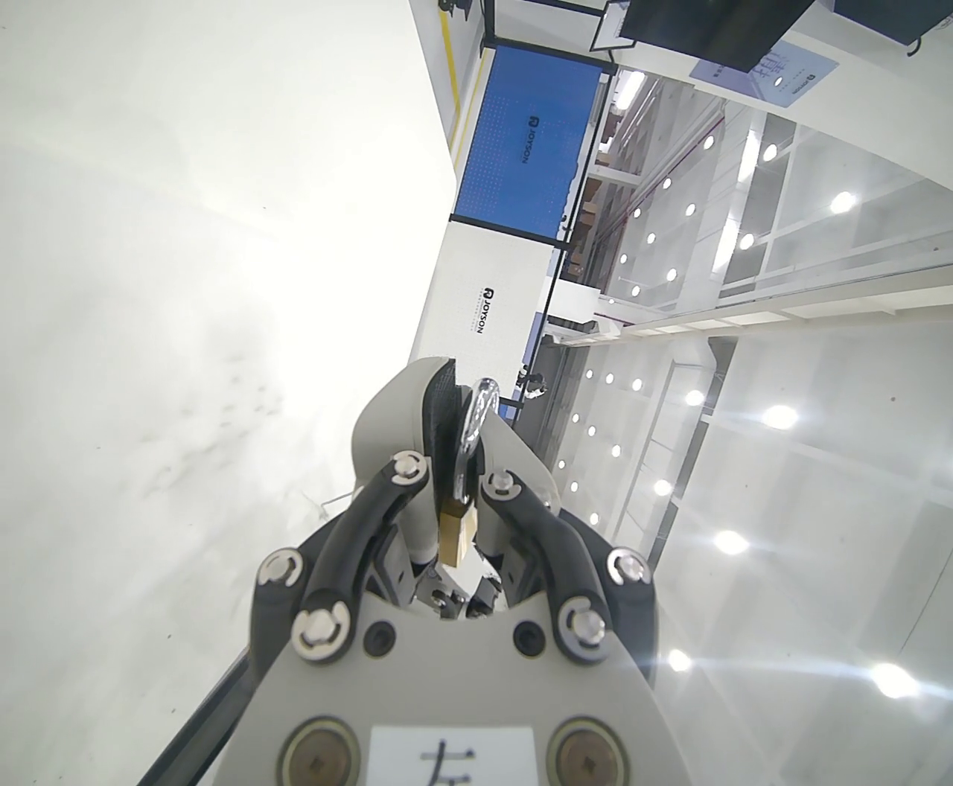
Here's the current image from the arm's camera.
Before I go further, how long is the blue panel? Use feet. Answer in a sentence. It comes to about 4.8 feet.
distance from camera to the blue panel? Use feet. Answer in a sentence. It's 9.6 feet away.
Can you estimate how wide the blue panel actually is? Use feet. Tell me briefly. The blue panel: about 3.0 feet.
